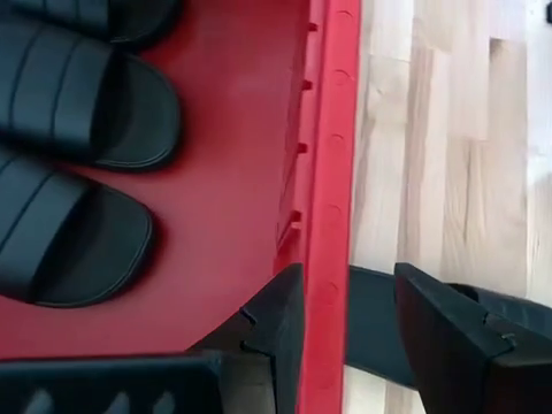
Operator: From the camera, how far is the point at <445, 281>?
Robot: I'd say 13.9 inches.
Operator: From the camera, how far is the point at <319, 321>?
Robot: I'd say 5.8 inches.
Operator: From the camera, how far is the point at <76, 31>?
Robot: I'd say 13.5 inches.
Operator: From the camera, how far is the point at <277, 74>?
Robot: I'd say 15.4 inches.
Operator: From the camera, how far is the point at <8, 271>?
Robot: I'd say 11.5 inches.
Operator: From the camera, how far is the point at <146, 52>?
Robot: I'd say 15.3 inches.
